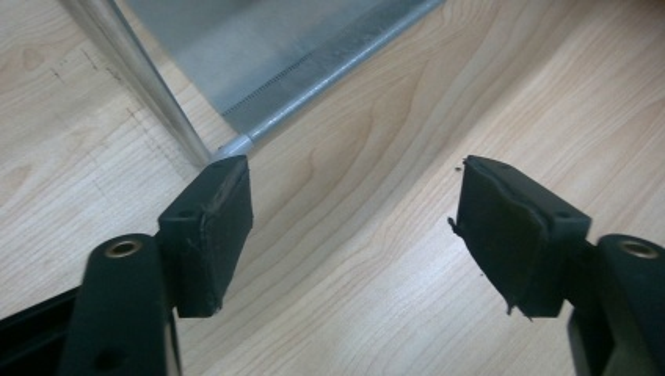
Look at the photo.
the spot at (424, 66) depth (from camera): 9 in.
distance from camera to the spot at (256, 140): 8 in.
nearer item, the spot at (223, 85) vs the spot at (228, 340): The spot at (228, 340).
